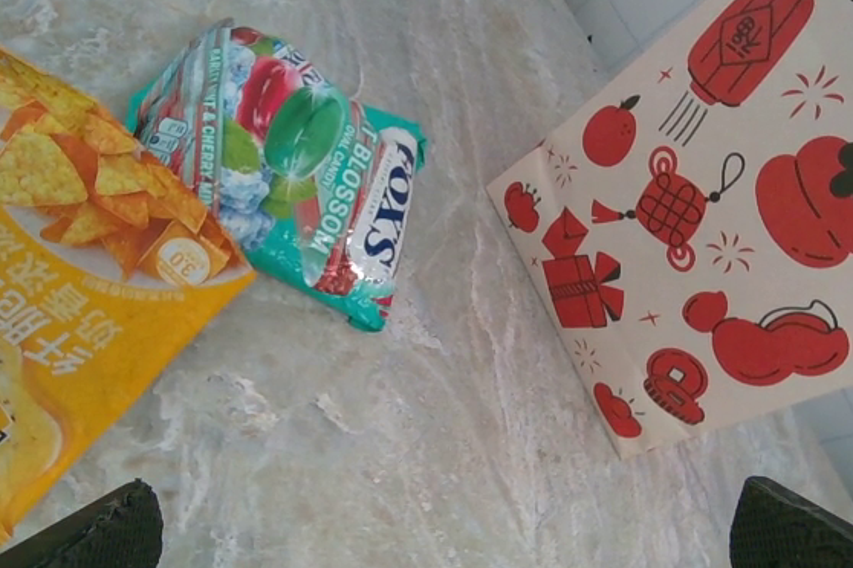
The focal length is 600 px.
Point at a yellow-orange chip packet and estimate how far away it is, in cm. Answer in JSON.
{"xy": [92, 264], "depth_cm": 22.2}
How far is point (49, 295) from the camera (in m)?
0.212
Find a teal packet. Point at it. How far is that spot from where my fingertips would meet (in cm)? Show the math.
Where the fingertips would meet: at (446, 512), depth: about 9.6 cm
Teal packet: at (306, 170), depth: about 28.7 cm
Forward = object depth - fingertip depth = 28.7 - 9.6 = 19.1 cm
Right of the fingertips: about -6.4 cm
Down from the fingertips: about -9.8 cm
Straight-line distance = sqrt(forward^2 + right^2 + down^2) = sqrt(19.1^2 + (-6.4)^2 + (-9.8)^2) = 22.4 cm
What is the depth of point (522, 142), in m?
0.484
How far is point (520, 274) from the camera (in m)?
0.412
